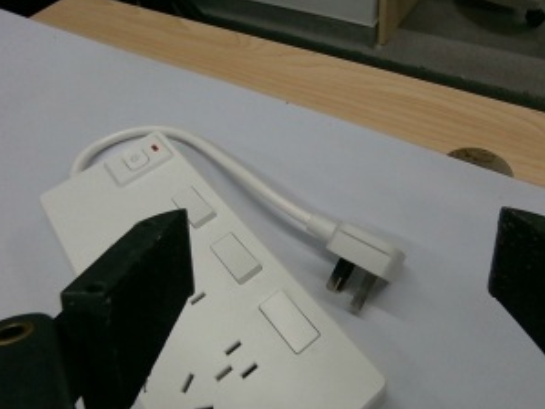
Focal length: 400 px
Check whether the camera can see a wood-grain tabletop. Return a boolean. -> true
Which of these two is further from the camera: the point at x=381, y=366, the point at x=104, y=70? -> point at x=104, y=70
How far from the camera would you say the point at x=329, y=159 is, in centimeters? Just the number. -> 27.1
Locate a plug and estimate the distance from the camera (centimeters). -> x=365, y=256, 18.5 centimetres
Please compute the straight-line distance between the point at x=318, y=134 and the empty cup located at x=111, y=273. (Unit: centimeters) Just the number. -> can't see any empty cup
